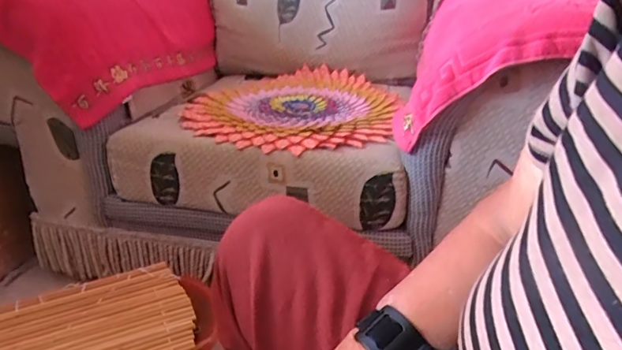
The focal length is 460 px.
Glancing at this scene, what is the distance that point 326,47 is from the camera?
3.599ft

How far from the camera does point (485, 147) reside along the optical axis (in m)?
0.653

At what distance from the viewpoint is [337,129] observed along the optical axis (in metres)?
0.799

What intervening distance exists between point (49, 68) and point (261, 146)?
387 millimetres

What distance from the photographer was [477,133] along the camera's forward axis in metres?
0.648

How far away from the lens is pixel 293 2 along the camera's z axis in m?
1.131

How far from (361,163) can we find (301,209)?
27.6 centimetres

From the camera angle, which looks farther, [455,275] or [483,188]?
[483,188]

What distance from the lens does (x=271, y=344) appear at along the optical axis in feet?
1.324

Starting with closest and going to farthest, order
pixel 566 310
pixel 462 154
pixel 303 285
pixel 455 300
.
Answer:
pixel 566 310
pixel 455 300
pixel 303 285
pixel 462 154

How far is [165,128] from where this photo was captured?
2.750ft

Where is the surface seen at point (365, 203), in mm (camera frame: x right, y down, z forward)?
(85, 45, 716)

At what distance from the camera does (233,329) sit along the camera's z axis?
0.444 meters

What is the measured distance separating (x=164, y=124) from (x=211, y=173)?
0.592 feet

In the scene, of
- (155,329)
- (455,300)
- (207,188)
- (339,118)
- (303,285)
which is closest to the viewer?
(455,300)

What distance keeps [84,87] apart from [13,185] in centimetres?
37.2

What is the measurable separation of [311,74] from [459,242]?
81.2 cm

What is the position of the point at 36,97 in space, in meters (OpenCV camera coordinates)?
(-0.493, -0.140, 0.819)

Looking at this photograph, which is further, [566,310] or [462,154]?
[462,154]

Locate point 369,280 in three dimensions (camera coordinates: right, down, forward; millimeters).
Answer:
(53, 95, 413)

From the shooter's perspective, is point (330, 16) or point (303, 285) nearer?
point (303, 285)

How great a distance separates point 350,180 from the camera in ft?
2.327

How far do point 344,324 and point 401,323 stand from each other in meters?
0.086
